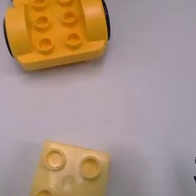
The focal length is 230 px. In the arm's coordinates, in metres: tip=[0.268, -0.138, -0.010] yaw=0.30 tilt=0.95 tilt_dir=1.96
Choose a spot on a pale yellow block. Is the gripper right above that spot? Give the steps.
Pale yellow block: at (68, 180)
Where the gripper would land: (86, 158)
Gap right in the picture: about -0.008 m
Gap up in the picture: about -0.009 m
Picture right, in the arm's axes = (cos(yaw), sin(yaw)) = (cos(0.30), sin(0.30)) = (0.955, 0.296)
Picture up, in the arm's axes = (-sin(yaw), cos(yaw)) = (-0.296, 0.955)
Move = gap right * picture right + gap up * picture up = -0.008 * (0.955, 0.296) + (-0.009) * (-0.296, 0.955) = (-0.005, -0.011) m
New position = tip + move = (0.268, -0.138) + (-0.005, -0.011) = (0.263, -0.149) m
Distance to move = sqrt((-0.005)^2 + (-0.011)^2) = 0.012 m
Lined up (within 0.02 m)? 0.012 < 0.02, so yes
